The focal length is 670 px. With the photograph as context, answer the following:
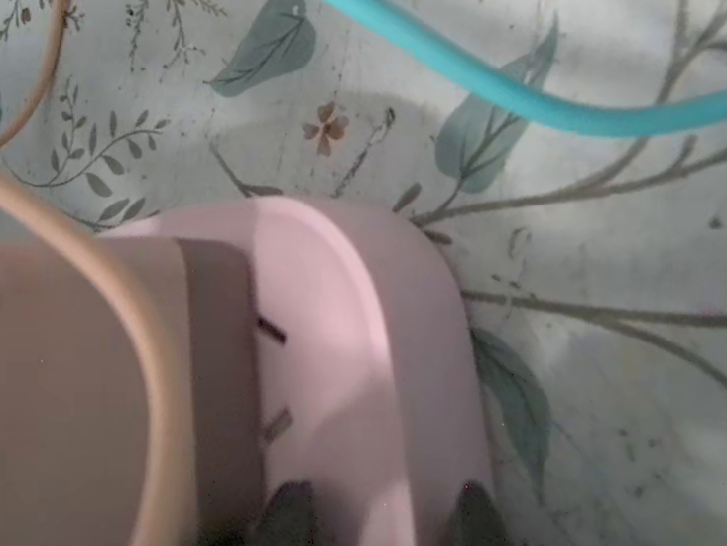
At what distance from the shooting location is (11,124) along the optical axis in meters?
0.21

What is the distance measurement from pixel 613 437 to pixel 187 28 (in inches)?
5.16

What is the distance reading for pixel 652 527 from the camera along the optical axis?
0.11m

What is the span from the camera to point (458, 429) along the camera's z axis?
110 millimetres

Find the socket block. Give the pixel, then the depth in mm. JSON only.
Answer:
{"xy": [373, 344], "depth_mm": 100}

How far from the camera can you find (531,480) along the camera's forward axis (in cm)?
11.8

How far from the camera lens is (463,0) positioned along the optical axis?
0.396ft

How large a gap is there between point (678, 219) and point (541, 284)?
0.080ft

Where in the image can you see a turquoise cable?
(682, 115)

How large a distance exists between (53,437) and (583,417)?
7.7cm

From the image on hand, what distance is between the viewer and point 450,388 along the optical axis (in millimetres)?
110

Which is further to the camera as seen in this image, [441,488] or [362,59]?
[362,59]

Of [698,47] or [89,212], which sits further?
[89,212]

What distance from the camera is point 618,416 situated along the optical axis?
0.11m

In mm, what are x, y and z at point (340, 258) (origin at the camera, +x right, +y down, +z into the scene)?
(-4, -3, 103)

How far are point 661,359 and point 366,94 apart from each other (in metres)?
0.07

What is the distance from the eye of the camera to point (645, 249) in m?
0.10

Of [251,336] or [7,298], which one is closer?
[7,298]

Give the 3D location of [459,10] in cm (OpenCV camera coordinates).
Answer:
(1.8, -4.7, 12.1)
